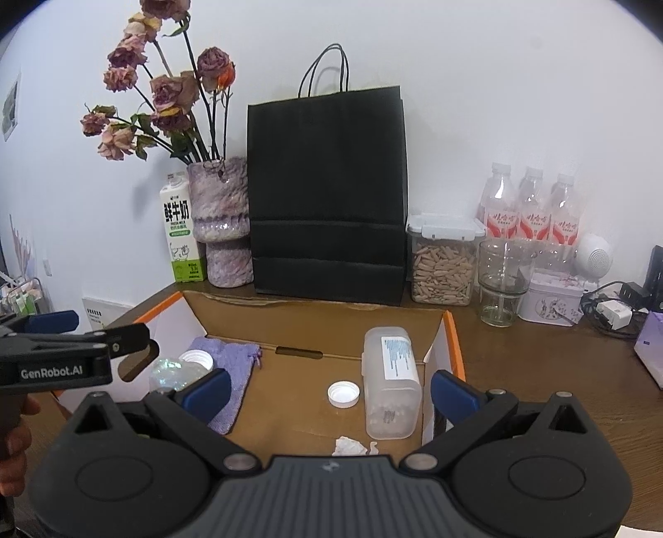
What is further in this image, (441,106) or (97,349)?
(441,106)

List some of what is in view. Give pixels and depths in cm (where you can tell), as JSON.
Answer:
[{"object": "seed jar", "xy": [443, 261], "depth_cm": 43.2}, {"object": "clear swab container", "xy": [392, 381]}, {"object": "glass jar", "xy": [503, 281]}, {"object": "crumpled white tissue", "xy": [350, 447], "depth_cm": 21.7}, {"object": "tin", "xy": [549, 300], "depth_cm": 37.8}]

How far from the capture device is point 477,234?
398mm

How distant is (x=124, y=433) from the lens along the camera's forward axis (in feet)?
0.184

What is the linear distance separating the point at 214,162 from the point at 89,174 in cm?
68.7

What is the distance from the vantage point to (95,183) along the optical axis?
72.8 centimetres

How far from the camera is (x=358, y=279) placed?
475mm

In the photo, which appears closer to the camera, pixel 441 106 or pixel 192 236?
pixel 441 106

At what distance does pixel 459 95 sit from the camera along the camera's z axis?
406mm

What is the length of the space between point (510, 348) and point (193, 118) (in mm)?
577

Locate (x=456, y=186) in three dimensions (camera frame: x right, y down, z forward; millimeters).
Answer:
(215, -196, 478)

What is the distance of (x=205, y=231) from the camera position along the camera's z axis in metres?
0.509

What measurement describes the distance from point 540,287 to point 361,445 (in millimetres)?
350

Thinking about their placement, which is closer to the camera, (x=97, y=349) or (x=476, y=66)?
(x=97, y=349)

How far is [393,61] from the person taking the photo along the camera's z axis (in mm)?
410

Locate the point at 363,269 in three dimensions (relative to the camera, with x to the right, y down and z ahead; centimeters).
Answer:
(4.7, -4.5, 46.8)

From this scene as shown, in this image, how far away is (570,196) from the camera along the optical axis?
387mm

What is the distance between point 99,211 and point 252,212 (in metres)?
0.700
